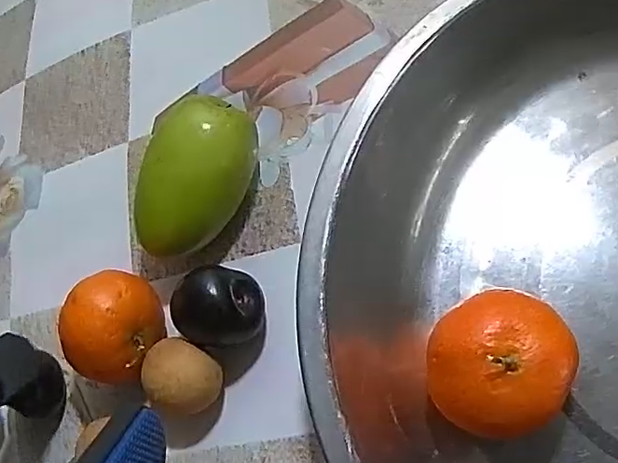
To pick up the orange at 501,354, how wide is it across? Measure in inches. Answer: about 1.5 inches
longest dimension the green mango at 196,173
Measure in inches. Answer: about 2.1 inches
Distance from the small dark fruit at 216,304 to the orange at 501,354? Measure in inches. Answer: about 3.3 inches
